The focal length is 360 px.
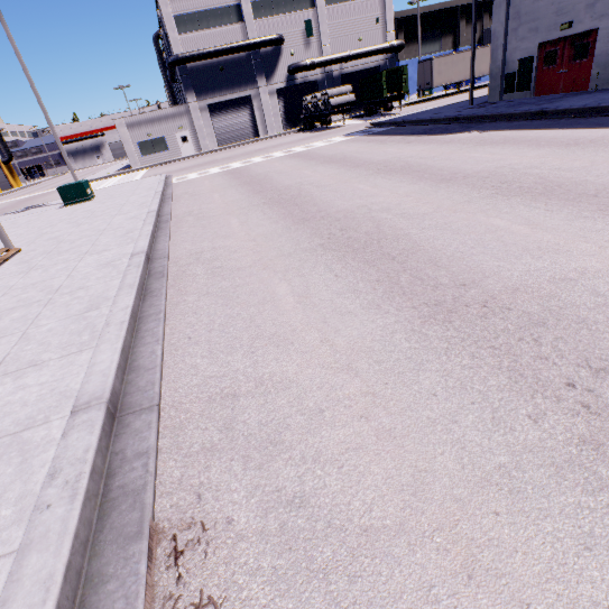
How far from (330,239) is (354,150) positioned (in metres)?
12.2

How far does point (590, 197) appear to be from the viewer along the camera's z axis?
20.7 ft

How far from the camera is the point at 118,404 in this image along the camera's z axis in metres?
3.47

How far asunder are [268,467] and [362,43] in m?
50.6

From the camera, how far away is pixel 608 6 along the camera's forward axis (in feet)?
52.4

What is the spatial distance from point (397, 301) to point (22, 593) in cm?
406

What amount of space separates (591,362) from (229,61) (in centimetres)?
4549

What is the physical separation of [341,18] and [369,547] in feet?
166

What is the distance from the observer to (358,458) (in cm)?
260

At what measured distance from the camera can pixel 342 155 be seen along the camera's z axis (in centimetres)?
1683

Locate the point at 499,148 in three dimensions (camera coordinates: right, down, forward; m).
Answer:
(5.85, -4.69, 11.28)

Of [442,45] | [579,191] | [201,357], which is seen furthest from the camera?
[442,45]

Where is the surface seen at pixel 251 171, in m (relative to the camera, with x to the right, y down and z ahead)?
(-2.75, -6.82, 18.41)

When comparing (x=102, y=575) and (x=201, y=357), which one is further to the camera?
(x=201, y=357)

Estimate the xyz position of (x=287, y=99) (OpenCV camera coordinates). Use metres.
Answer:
(-2.08, -23.80, 42.11)

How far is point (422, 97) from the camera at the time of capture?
4701 centimetres

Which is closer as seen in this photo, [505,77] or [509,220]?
[509,220]

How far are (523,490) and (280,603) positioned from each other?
1.56 metres

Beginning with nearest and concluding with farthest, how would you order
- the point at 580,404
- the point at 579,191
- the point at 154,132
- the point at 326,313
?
the point at 580,404, the point at 326,313, the point at 579,191, the point at 154,132

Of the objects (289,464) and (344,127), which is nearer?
(289,464)

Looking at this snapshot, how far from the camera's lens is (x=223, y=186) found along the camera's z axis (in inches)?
612

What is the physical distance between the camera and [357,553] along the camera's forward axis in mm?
2053

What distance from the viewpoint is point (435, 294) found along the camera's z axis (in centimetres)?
443
